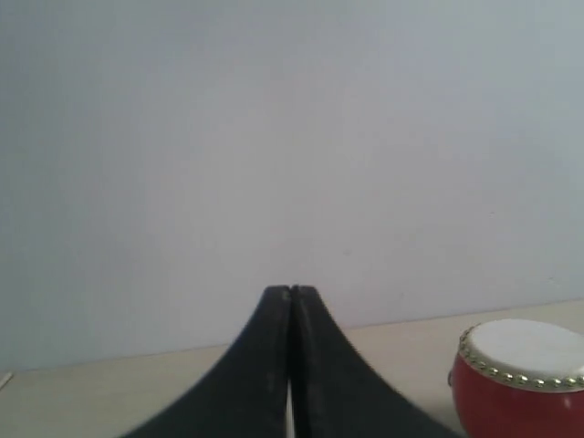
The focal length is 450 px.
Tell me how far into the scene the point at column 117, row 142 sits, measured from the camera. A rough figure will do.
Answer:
24in
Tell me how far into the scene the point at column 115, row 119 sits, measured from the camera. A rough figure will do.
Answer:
23in
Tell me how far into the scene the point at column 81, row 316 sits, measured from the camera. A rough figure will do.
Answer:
26in
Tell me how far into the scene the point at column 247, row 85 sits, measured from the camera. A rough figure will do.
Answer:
24in
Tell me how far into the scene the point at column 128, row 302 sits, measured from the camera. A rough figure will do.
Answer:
26in
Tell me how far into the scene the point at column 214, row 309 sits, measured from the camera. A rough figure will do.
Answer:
26in
